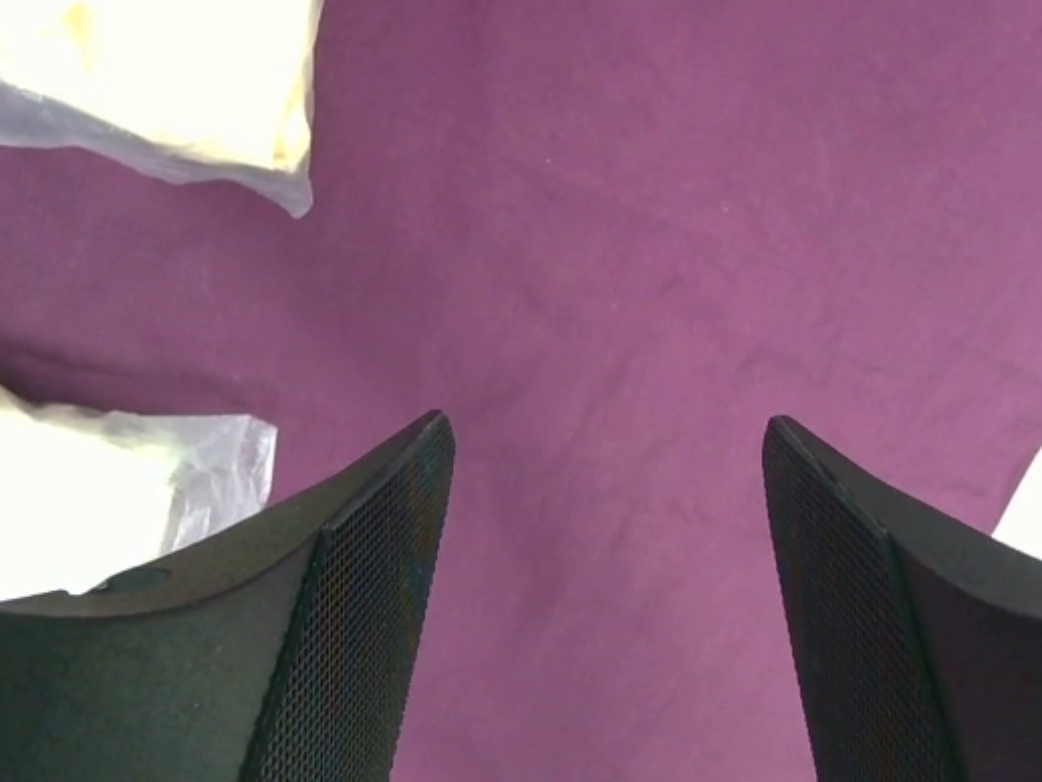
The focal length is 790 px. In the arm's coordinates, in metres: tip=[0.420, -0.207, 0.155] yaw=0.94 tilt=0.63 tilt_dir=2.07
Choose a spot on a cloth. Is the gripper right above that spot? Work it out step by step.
Cloth: at (716, 134)
Going straight down, the gripper lands at: (494, 268)
Offset right in the picture ≈ 0.082 m
Offset up in the picture ≈ 0.045 m
Picture right, in the arm's axes = (cos(yaw), sin(yaw)) = (cos(0.94), sin(0.94)) = (0.590, 0.808)
Picture up, in the arm's axes = (-sin(yaw), cos(yaw)) = (-0.808, 0.590)
Move = offset right · picture right + offset up · picture up = 0.082 · (0.590, 0.808) + 0.045 · (-0.808, 0.590) = (0.012, 0.093) m
New position = tip + move = (0.420, -0.207) + (0.012, 0.093) = (0.432, -0.114) m
Length of the move = √(0.012² + 0.093²) = 0.094 m
Lined up (within 0.02 m)? 0.094 ≥ 0.02, so no
